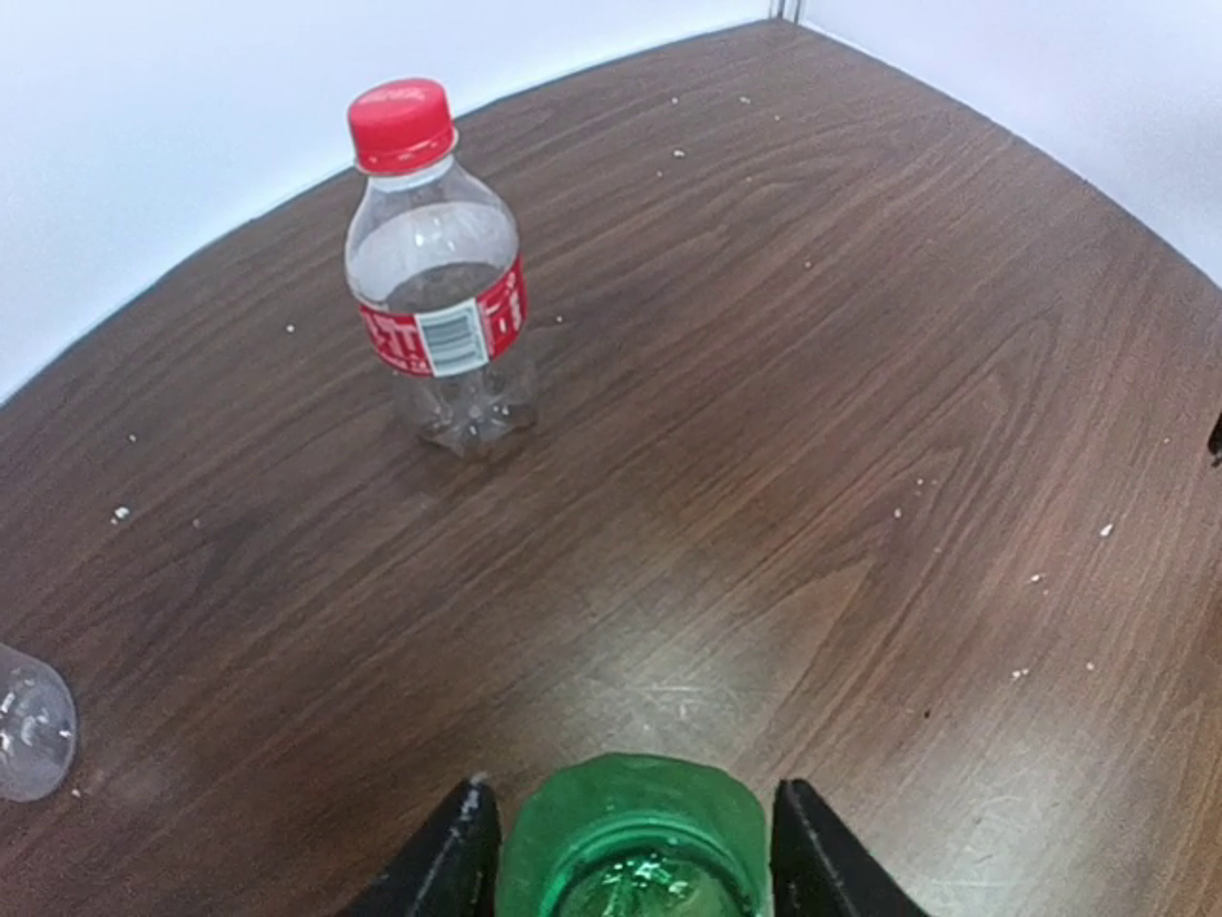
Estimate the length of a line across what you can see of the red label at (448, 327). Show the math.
Actual size ≈ 5.6 cm
Endpoints: (375, 349), (526, 305)
Size in the image = √((526 − 375)² + (349 − 305)²) = 157 px
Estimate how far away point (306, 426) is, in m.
0.288
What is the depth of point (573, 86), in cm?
46.4
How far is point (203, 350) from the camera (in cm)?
31.4
